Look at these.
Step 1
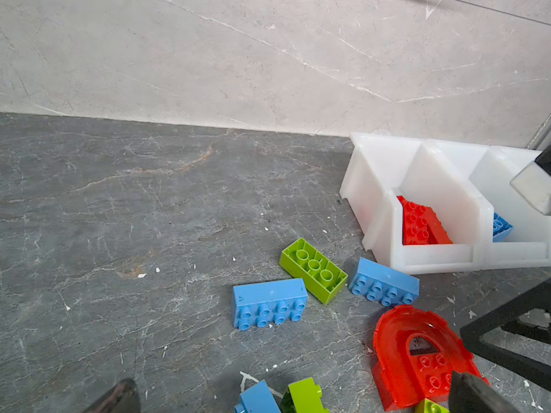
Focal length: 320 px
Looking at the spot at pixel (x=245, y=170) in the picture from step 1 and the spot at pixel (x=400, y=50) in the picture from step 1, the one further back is the spot at pixel (x=400, y=50) in the picture from step 1.
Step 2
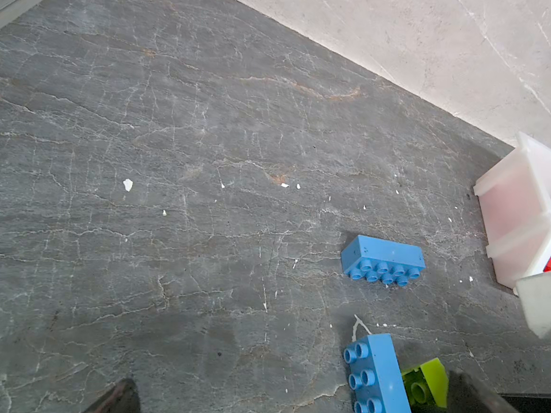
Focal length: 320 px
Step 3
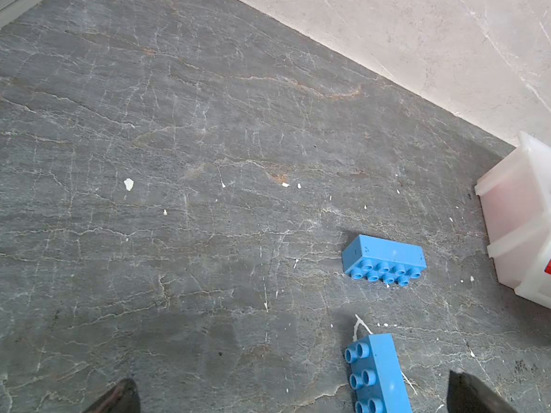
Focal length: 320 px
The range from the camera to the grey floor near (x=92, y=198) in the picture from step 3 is 24cm.
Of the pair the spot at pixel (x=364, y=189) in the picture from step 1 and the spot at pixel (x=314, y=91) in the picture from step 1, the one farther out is the spot at pixel (x=314, y=91) in the picture from step 1.
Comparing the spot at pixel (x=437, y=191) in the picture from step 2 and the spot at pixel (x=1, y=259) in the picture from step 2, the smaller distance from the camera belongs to the spot at pixel (x=1, y=259) in the picture from step 2.
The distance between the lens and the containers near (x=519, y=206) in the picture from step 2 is 32cm.
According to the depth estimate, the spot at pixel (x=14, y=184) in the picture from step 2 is 23cm from the camera.
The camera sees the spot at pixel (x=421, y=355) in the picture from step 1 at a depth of 27cm.
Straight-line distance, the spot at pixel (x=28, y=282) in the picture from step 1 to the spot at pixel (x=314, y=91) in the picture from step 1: 46cm.
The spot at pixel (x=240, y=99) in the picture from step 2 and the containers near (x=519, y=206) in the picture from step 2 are 32cm apart.
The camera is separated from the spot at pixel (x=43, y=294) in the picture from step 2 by 20cm.
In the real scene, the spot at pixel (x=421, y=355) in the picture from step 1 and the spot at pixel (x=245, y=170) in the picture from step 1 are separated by 30cm, point to point.
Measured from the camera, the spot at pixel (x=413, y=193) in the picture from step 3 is 36cm away.
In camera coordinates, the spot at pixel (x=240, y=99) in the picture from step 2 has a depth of 35cm.
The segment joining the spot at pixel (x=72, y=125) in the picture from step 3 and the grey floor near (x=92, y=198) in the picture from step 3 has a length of 7cm.
